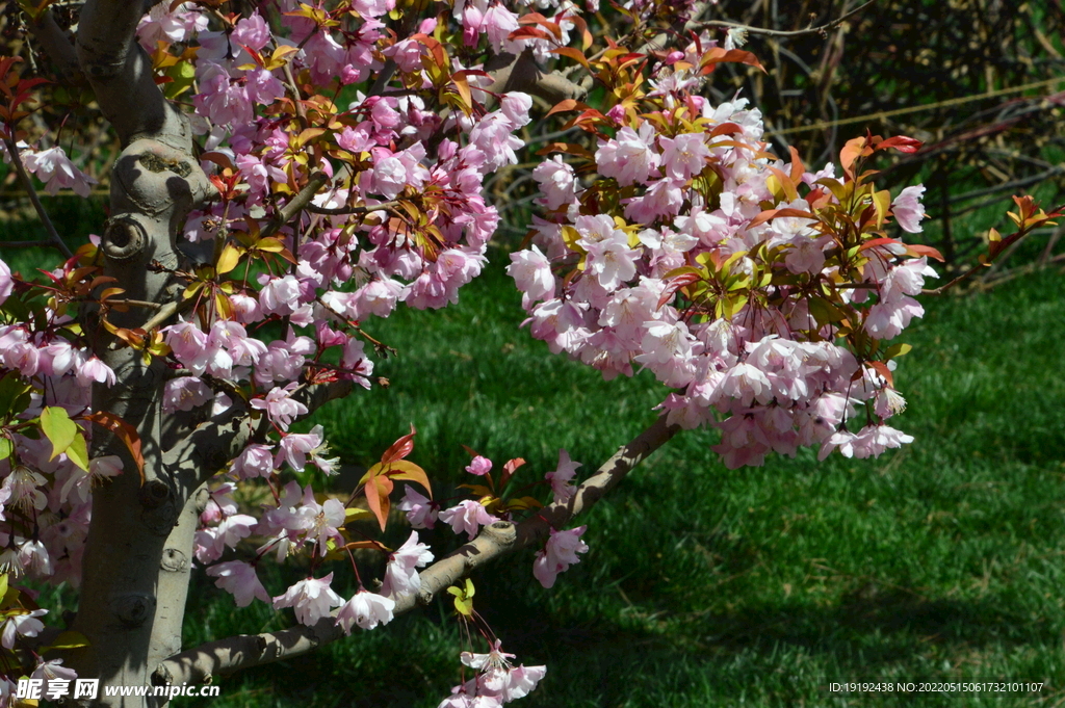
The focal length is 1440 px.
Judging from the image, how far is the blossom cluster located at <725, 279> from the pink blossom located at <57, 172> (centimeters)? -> 49.2 centimeters
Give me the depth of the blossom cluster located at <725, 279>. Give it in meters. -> 0.936 meters
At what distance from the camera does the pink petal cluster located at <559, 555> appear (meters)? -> 1.127 meters
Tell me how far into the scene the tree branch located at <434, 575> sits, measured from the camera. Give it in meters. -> 1.073 meters
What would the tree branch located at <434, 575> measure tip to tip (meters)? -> 0.434 meters
